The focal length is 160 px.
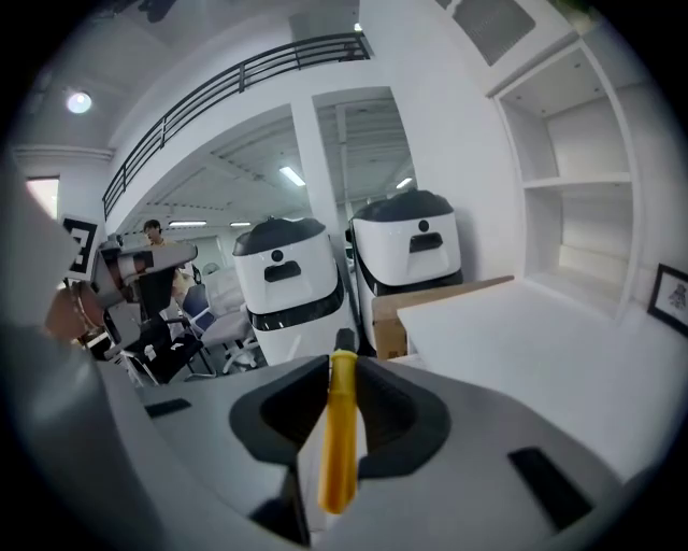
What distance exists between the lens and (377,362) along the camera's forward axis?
0.092 metres

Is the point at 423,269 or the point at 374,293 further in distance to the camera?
the point at 374,293

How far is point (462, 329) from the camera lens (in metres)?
0.236

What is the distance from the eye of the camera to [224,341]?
1.079 meters

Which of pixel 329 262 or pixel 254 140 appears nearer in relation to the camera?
pixel 329 262

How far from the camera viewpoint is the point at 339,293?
83.5 cm

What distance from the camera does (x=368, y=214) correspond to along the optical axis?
720 mm

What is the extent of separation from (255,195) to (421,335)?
15.974 ft

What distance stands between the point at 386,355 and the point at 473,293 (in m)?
0.344

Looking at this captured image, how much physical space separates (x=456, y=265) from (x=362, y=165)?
3985mm

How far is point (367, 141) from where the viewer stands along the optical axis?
2.500 meters

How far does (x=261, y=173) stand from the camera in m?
2.767

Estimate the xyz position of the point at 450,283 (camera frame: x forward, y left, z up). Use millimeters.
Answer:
(720, -518, -34)

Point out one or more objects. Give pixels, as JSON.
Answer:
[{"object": "yellow handle", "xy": [340, 431]}]

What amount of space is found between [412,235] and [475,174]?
482 mm

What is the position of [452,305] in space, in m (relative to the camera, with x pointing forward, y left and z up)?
(0.310, -0.227, -0.061)

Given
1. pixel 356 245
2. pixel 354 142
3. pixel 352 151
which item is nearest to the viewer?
pixel 356 245

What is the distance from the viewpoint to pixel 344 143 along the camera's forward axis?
2.206 meters
